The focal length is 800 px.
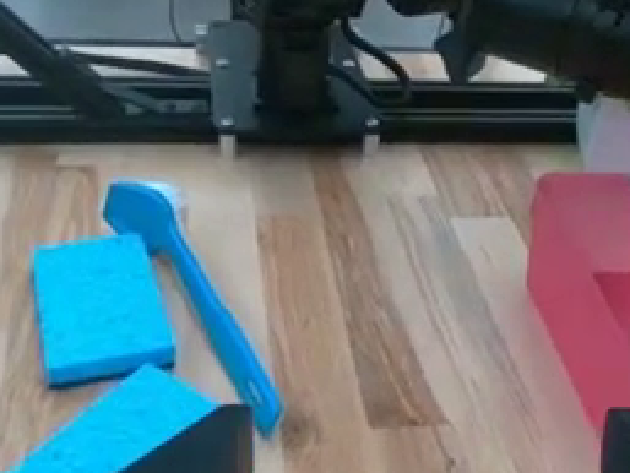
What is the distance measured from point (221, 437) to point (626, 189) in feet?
1.29

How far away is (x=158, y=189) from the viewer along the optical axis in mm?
458

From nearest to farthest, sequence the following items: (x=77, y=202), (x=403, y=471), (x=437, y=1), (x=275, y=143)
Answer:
(x=403, y=471) → (x=437, y=1) → (x=77, y=202) → (x=275, y=143)

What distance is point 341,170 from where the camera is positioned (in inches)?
21.91

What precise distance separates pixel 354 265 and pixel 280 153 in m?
0.14

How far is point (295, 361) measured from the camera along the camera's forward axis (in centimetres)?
39.6

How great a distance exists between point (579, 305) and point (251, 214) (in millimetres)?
214

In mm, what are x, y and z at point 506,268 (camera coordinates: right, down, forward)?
(115, 20, 472)

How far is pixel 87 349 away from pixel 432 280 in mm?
196

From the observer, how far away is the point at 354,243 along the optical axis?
0.48 metres

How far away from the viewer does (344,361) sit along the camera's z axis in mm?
398

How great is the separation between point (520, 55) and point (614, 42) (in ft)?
0.14

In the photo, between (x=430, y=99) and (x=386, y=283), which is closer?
(x=386, y=283)

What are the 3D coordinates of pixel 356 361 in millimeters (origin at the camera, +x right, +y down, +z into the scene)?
(22, 64, 399)

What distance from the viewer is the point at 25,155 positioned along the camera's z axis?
0.55 m

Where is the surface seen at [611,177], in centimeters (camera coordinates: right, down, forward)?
(16.3, -3.2, 43.2)

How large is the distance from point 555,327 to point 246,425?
340 mm

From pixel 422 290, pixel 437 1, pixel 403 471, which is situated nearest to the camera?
pixel 403 471

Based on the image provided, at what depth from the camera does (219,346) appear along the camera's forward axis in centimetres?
39.2

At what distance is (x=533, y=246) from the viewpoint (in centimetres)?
44.3

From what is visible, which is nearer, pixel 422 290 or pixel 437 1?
pixel 437 1

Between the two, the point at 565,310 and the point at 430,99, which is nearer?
the point at 565,310

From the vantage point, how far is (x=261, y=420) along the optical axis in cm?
35.7
